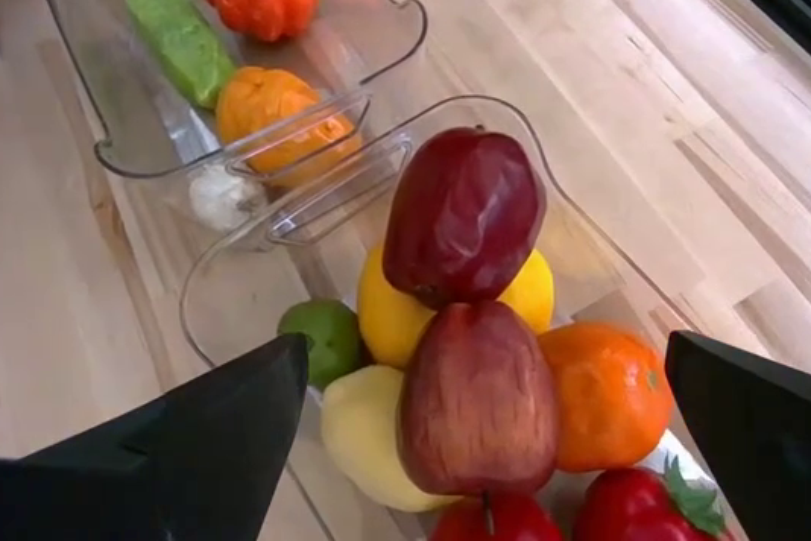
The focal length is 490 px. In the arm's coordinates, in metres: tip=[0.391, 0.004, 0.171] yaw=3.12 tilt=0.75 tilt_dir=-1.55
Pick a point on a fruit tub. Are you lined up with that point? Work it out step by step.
Fruit tub: pixel (562, 222)
Going straight down, the gripper lands at: (487, 397)
Error right in the picture ≈ 0.056 m
Error up in the picture ≈ 0.127 m
Picture right, in the arm's axes = (cos(yaw), sin(yaw)) = (cos(3.12), sin(3.12)) = (-1.000, 0.022)
Picture up, in the arm's axes = (-sin(yaw), cos(yaw)) = (-0.022, -1.000)
Move = error right × picture right + error up × picture up = 0.056 × (-1.000, 0.022) + 0.127 × (-0.022, -1.000) = (-0.059, -0.126) m
Target = tip + move = (0.391, 0.004) + (-0.059, -0.126) = (0.332, -0.122) m
Distance to move = √((-0.059)² + (-0.126)²) = 0.139 m
Lined up (within 0.02 m)? 0.139 ≥ 0.02, so no
